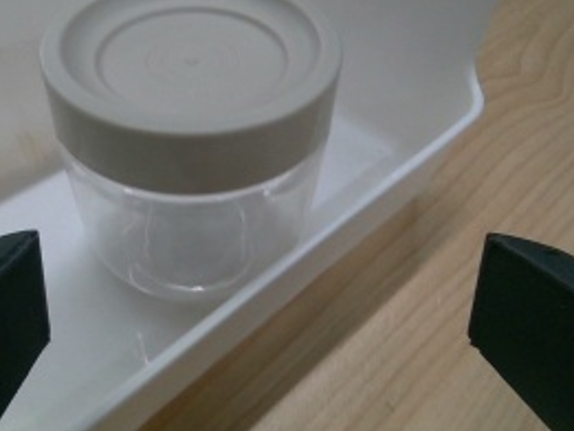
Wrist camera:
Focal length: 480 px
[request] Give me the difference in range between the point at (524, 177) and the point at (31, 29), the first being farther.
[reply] 64 mm
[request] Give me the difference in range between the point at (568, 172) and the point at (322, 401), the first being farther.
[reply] 84 mm
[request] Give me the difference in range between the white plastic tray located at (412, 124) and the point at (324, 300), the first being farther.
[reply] 43 mm
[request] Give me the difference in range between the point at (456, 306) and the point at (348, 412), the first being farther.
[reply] 30 mm
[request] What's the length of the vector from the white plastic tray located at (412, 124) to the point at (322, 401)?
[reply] 130 mm
